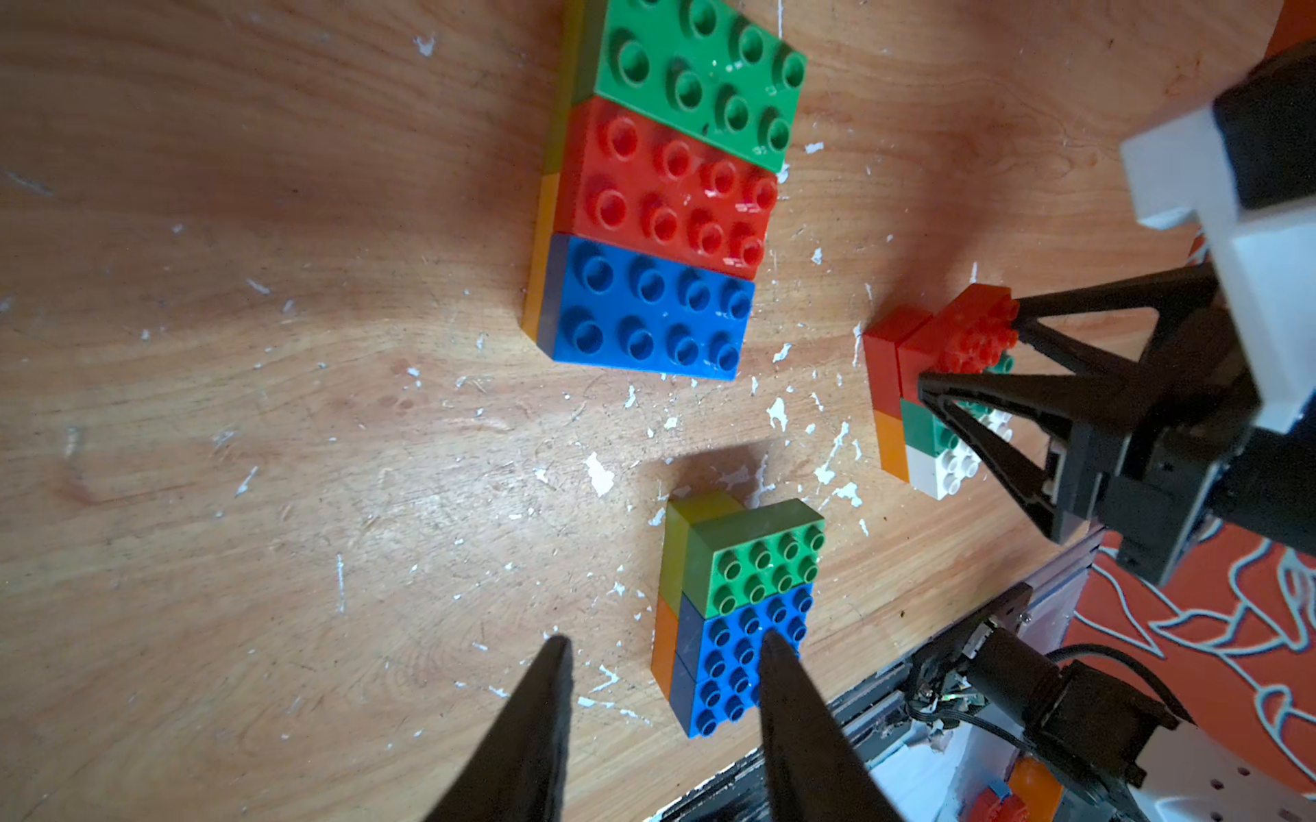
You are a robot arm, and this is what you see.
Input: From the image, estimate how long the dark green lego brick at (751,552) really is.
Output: 6.7 cm
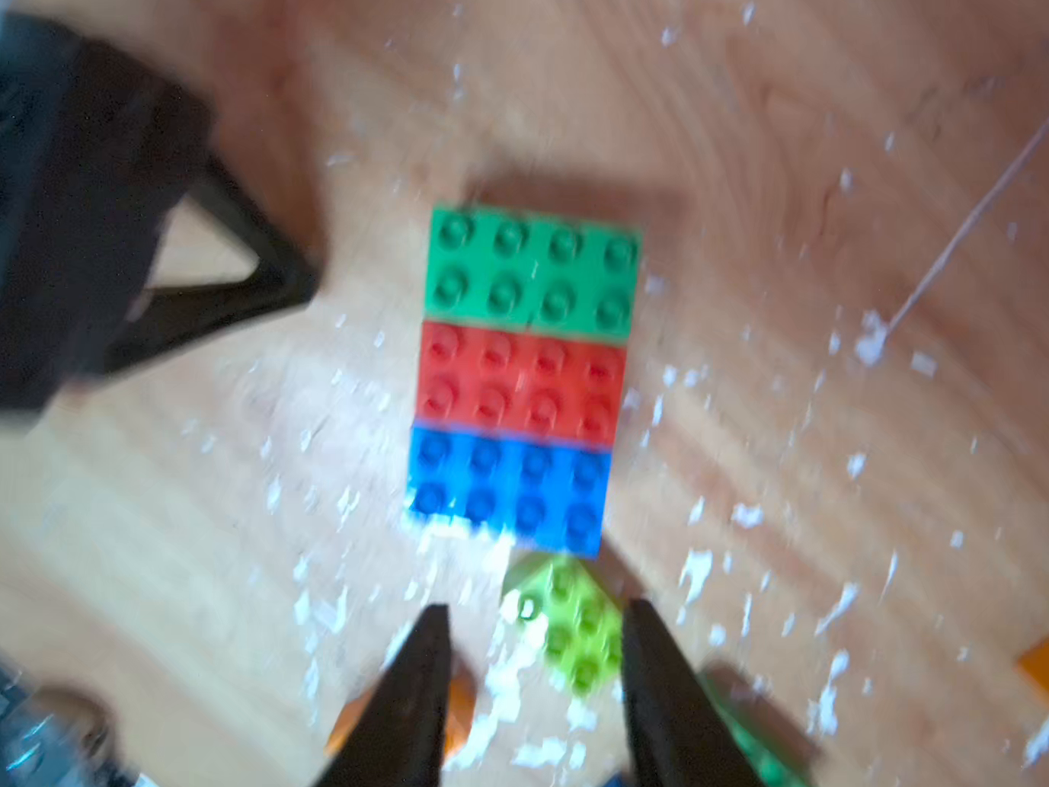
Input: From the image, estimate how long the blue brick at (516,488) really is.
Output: 6.2 cm
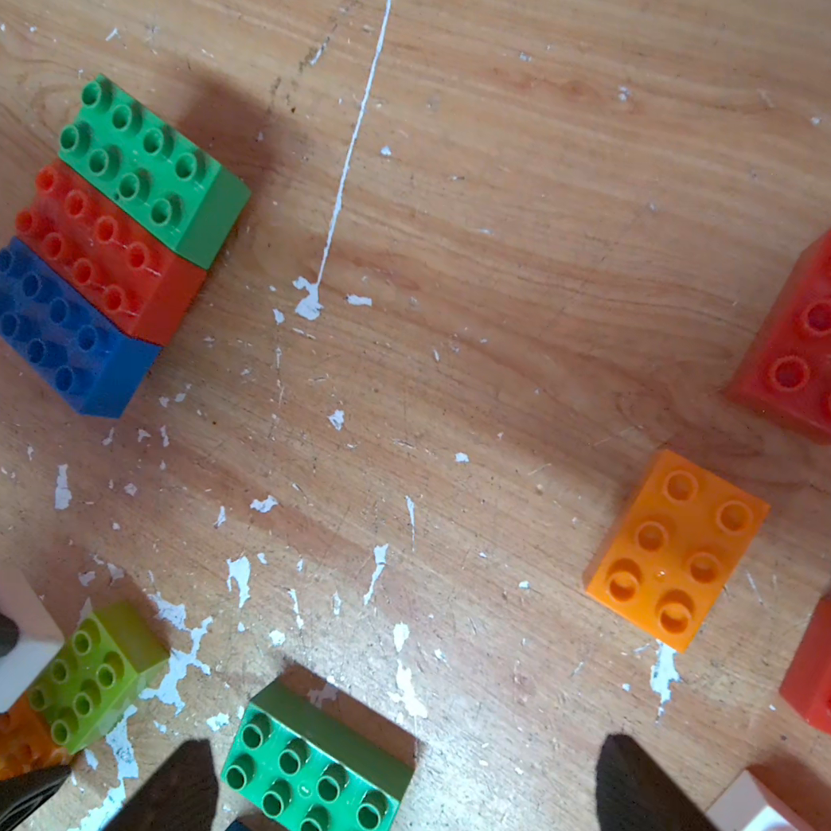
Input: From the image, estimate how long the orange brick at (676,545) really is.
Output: 4.7 cm
